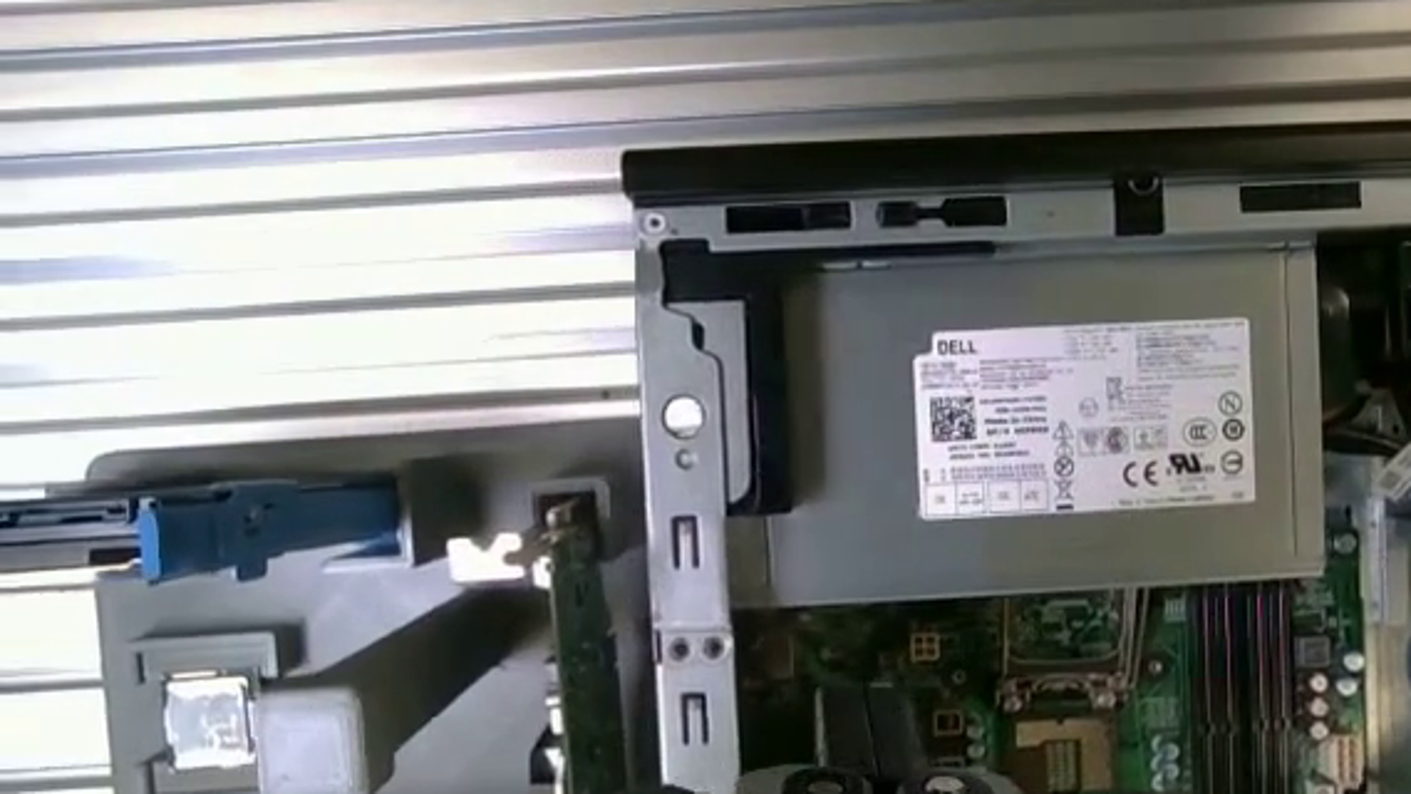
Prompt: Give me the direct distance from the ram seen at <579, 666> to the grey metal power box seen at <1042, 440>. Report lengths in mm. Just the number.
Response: 167

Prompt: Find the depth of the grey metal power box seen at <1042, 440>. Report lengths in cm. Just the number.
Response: 22.4

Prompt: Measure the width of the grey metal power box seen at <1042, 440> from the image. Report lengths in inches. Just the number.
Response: 3.0

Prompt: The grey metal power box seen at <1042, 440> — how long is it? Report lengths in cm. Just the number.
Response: 12.2

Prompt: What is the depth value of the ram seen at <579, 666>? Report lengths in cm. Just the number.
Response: 31.0

